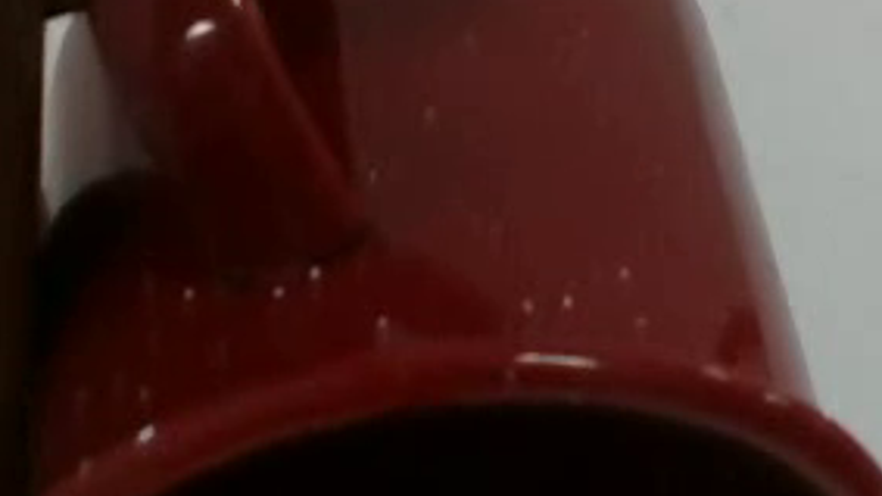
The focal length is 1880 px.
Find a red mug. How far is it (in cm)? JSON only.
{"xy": [425, 279], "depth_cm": 17.0}
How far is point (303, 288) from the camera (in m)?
0.169
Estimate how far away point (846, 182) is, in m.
0.371
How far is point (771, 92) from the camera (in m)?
0.380
